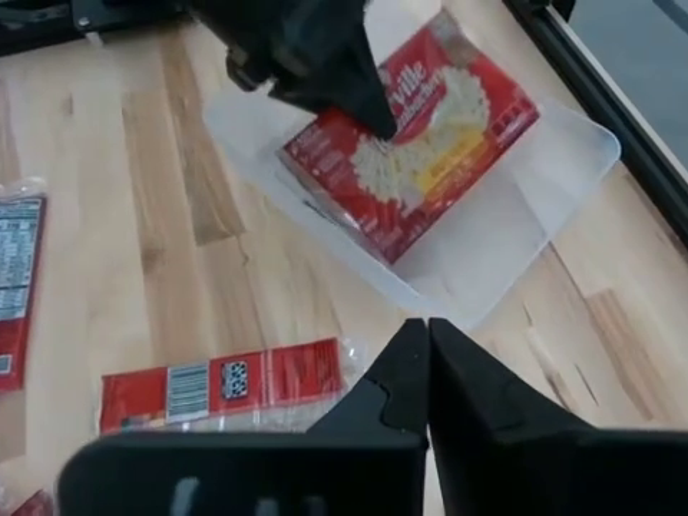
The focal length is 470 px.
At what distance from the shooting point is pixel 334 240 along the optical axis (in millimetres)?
370

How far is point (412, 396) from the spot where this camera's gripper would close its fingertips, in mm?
42

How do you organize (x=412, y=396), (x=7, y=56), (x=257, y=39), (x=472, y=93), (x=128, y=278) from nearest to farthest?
(x=412, y=396), (x=257, y=39), (x=472, y=93), (x=128, y=278), (x=7, y=56)

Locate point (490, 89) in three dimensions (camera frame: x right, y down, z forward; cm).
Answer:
(9.9, -11.3, 30.4)

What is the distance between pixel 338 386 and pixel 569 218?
22.9 cm

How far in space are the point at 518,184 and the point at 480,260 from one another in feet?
0.271

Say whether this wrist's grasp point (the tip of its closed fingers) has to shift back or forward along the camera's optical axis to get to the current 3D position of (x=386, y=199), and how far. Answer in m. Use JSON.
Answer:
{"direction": "forward", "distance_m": 0.185}

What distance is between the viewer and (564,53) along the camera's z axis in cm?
44.0

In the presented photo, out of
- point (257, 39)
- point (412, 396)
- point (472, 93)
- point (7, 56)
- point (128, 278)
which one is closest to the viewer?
point (412, 396)

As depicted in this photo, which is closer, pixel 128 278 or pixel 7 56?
pixel 128 278

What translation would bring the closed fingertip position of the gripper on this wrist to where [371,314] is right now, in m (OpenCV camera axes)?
(0.003, 0.023, 0.232)

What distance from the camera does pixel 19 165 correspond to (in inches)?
16.91

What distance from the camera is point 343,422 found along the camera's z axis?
2.37 inches

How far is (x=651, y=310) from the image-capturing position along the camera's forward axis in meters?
0.326

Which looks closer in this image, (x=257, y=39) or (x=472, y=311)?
(x=257, y=39)

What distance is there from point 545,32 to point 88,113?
0.458m

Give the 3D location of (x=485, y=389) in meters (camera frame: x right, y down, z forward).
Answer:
(0.021, 0.020, 0.068)

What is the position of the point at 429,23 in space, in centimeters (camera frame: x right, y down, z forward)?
(5.8, -15.9, 30.9)

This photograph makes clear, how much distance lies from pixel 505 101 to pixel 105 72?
401 mm

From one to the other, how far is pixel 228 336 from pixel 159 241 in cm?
10.3

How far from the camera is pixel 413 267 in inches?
13.95

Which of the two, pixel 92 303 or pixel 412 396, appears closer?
pixel 412 396

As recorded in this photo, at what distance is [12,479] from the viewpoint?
306 mm

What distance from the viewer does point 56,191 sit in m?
0.412

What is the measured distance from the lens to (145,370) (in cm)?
33.1

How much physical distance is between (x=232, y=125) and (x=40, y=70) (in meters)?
0.223

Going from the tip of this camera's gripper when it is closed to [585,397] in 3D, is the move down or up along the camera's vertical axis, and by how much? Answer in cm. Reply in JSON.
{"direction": "down", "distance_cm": 7.6}
